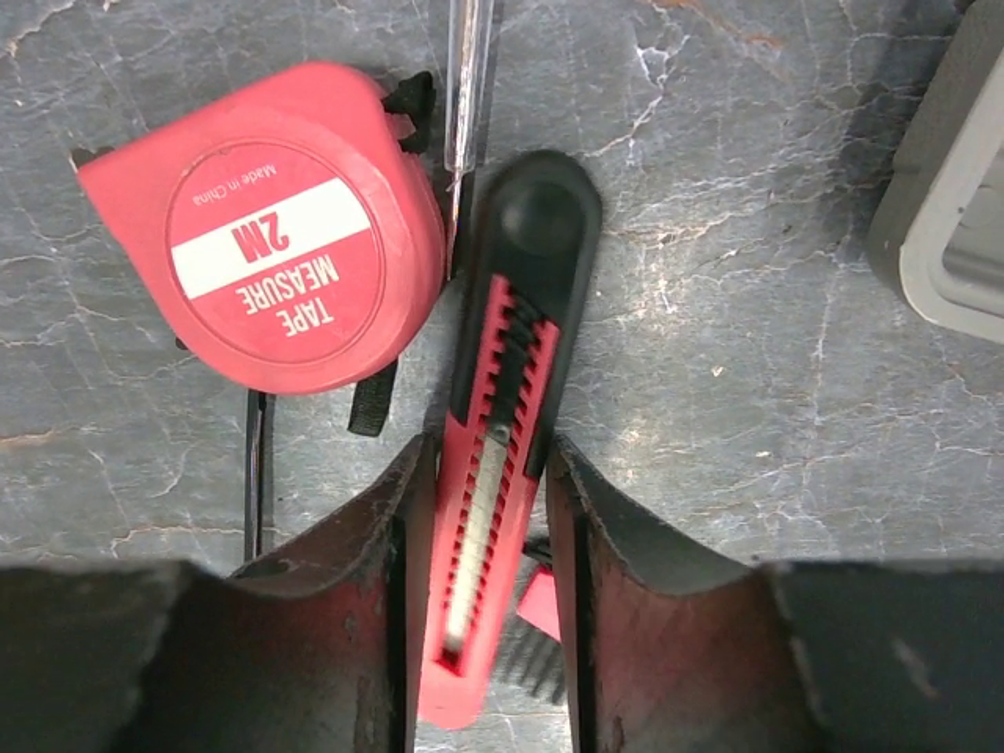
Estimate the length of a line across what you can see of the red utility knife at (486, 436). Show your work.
Real size ≈ 2.3 cm
Opposite edges: (446, 428), (546, 449)
Size in the image = sqrt((546 - 446)^2 + (449 - 428)^2) = 102 px
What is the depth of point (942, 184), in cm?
10.4
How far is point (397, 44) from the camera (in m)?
0.12
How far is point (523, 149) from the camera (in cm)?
12.6
